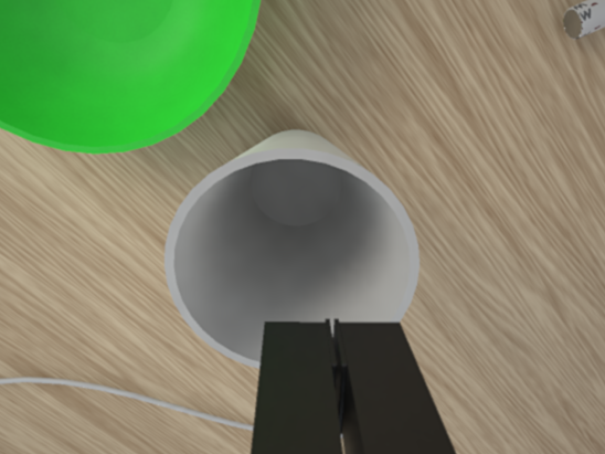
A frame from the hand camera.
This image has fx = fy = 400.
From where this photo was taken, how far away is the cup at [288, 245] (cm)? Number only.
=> 21.1
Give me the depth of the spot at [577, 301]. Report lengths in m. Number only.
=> 0.255
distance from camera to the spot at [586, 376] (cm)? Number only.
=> 28.0
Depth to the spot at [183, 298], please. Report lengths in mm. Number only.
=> 132
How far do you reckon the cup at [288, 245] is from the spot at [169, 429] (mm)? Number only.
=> 194
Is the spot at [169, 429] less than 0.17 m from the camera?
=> No
